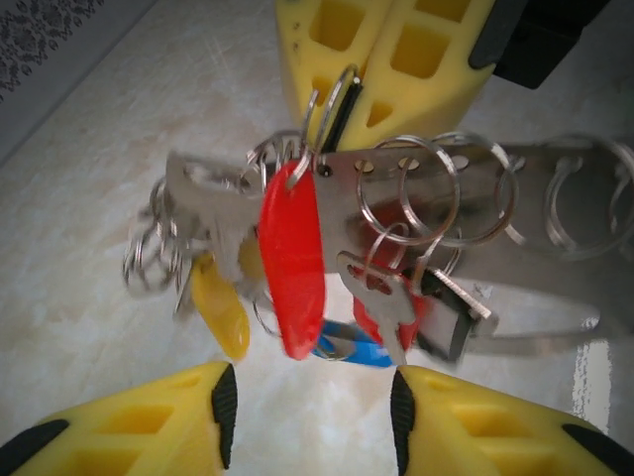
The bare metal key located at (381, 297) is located 2.6cm from the end effector's fingertips.
